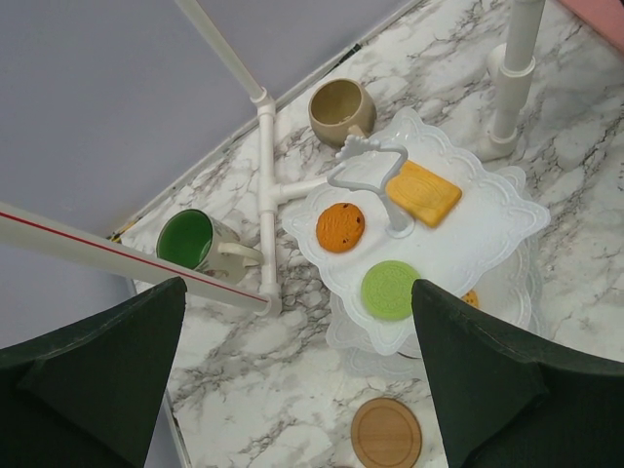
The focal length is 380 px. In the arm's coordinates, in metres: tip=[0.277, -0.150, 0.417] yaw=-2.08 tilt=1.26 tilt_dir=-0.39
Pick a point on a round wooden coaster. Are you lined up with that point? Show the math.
Round wooden coaster: pixel (386, 438)
Where the gripper would land if lowered straight down: (375, 332)
Gap right in the image ≈ -0.047 m (measured parallel to the ground, though from here the point appears right of the landing spot)
Gap up in the image ≈ -0.098 m
Image right, in the arm's axes = (cos(yaw), sin(yaw)) = (cos(-2.08), sin(-2.08)) = (-0.487, -0.873)
Image up, in the arm's axes = (-sin(yaw), cos(yaw)) = (0.873, -0.487)
Move = gap right · image right + gap up · image up = -0.047 · (-0.487, -0.873) + (-0.098) · (0.873, -0.487) = (-0.063, 0.089) m
Target = tip + move = (0.277, -0.150) + (-0.063, 0.089) = (0.214, -0.061) m
Length of the move = √((-0.063)² + 0.089²) = 0.109 m
Lined up (within 0.02 m)? 0.109 ≥ 0.02, so no
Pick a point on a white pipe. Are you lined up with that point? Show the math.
White pipe: pixel (24, 229)
Where the gripper would land if lowered straight down: (375, 332)
Gap right in the image ≈ -0.194 m
Gap up in the image ≈ 0.057 m
Image right, in the arm's axes = (cos(yaw), sin(yaw)) = (cos(-2.08), sin(-2.08)) = (-0.487, -0.873)
Image up, in the arm's axes = (-sin(yaw), cos(yaw)) = (0.873, -0.487)
Move = gap right · image right + gap up · image up = -0.194 · (-0.487, -0.873) + 0.057 · (0.873, -0.487) = (0.144, 0.142) m
Target = tip + move = (0.277, -0.150) + (0.144, 0.142) = (0.421, -0.008) m
Length of the move = √(0.144² + 0.142²) = 0.202 m
Lined up (within 0.02 m)? 0.202 ≥ 0.02, so no
